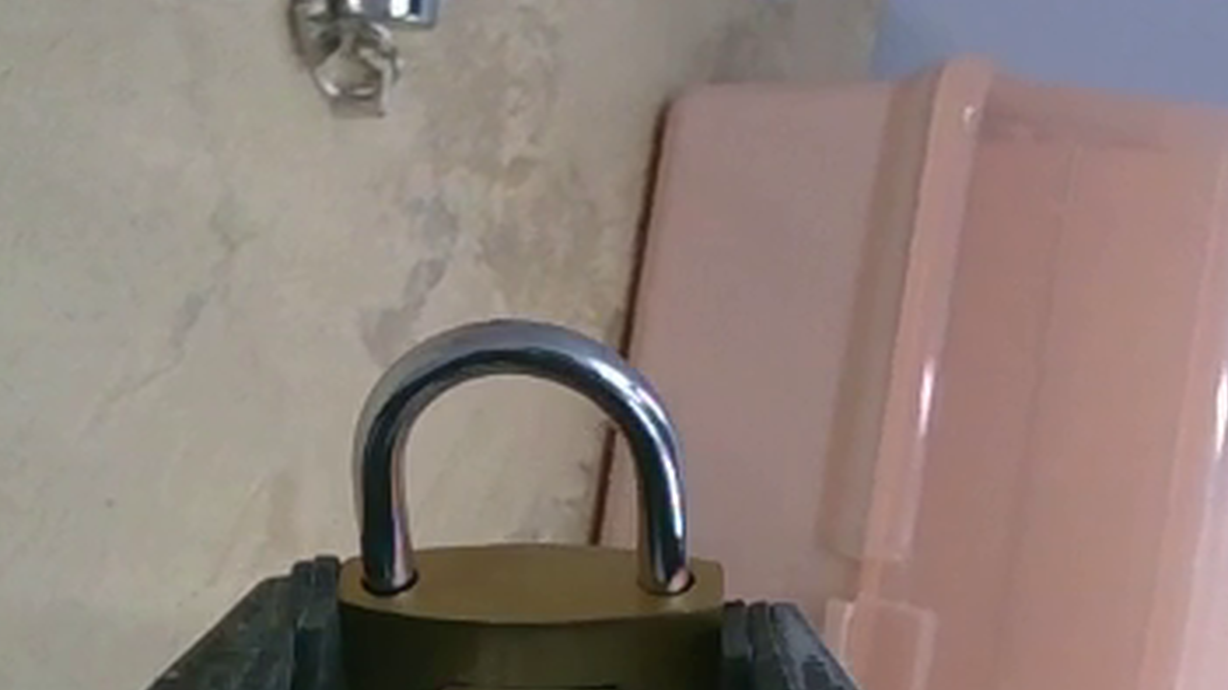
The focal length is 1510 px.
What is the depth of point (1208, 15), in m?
0.755
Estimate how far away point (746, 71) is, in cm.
61.7
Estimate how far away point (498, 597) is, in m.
0.135
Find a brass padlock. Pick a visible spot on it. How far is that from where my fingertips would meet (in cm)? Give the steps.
Where the fingertips would meet: at (543, 629), depth ≈ 14.8 cm
Brass padlock: at (523, 649), depth ≈ 13.0 cm
Forward = object depth - fingertip depth = 13.0 - 14.8 = -1.8 cm
Right of the fingertips ≈ -0.1 cm
Down from the fingertips ≈ -0.1 cm
Straight-line distance = √(forward² + right² + down²) = √((-1.8)² + (-0.1)² + (-0.1)²) = 1.8 cm
